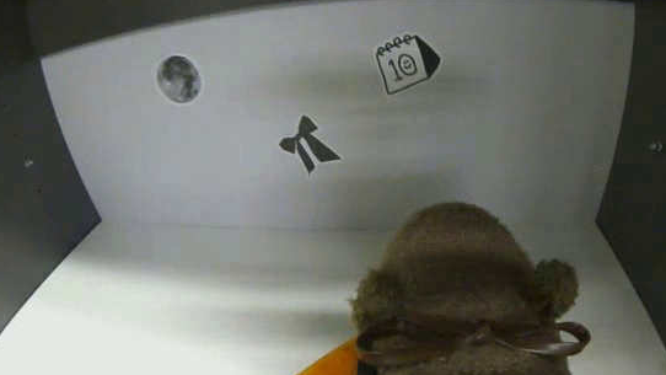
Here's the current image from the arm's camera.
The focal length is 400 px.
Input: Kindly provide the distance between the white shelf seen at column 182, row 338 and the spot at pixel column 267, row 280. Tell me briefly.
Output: Approximately 86mm.
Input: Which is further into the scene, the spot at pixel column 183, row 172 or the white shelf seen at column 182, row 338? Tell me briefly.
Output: The spot at pixel column 183, row 172 lies farther out.
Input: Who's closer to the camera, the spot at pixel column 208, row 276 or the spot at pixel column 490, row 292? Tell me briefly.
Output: That's the spot at pixel column 490, row 292.
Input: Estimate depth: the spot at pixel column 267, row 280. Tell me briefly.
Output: Estimated at 301mm.
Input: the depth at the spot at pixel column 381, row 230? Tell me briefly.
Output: Approximately 337mm.
